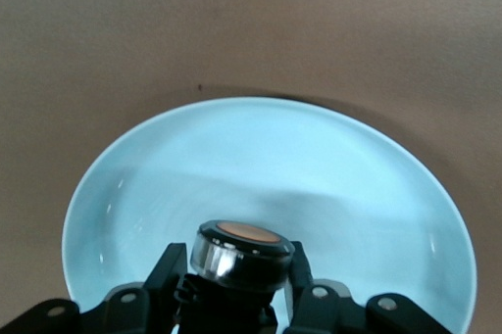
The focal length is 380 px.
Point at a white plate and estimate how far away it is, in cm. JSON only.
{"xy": [293, 168], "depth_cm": 16.6}
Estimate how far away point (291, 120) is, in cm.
15.6
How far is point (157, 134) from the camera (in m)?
0.162
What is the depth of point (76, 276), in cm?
18.5
